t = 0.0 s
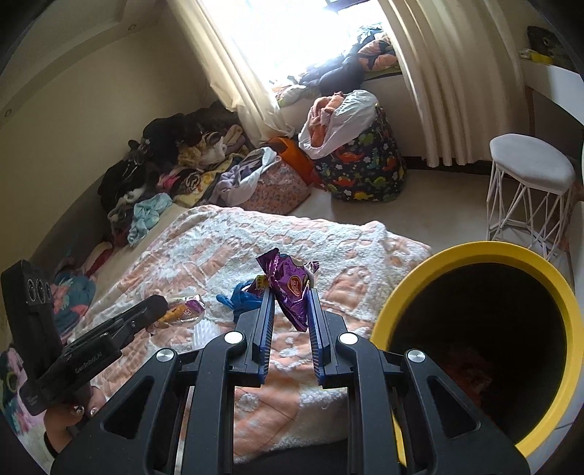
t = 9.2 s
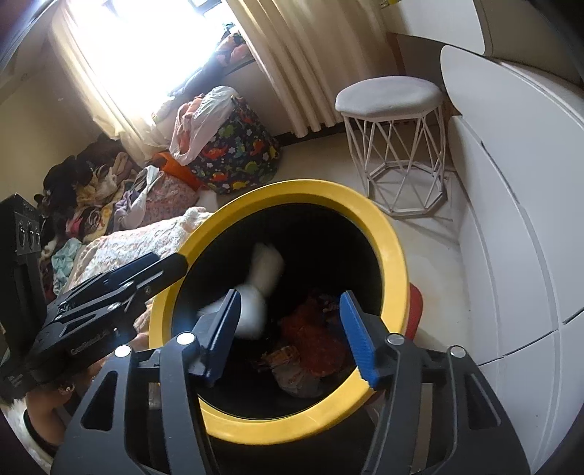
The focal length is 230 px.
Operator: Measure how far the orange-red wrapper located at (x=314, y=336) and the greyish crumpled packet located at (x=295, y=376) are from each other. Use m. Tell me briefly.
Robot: About 0.070 metres apart.
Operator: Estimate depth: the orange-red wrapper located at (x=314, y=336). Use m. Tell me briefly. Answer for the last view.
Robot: 0.323 metres or so.
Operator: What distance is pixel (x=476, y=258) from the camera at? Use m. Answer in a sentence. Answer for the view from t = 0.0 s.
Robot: The depth is 0.205 metres.
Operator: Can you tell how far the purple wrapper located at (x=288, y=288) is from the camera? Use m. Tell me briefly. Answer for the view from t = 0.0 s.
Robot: Maybe 0.114 metres.
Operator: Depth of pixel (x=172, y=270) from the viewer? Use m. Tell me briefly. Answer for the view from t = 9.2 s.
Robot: Roughly 0.138 metres from the viewpoint.
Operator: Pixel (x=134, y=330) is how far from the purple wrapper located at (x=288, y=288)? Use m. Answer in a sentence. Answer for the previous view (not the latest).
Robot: My estimate is 0.132 metres.
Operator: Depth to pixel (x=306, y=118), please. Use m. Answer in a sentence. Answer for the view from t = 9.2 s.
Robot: It's roughly 1.126 metres from the lens.
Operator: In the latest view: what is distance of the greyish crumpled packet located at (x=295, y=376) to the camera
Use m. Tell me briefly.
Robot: Depth: 0.290 metres.
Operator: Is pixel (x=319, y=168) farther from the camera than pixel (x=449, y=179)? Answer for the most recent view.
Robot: yes
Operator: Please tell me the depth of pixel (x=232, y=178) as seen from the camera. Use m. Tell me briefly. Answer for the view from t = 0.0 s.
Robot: 1.434 metres from the camera.
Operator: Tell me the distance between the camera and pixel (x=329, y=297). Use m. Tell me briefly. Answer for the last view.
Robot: Roughly 0.361 metres.
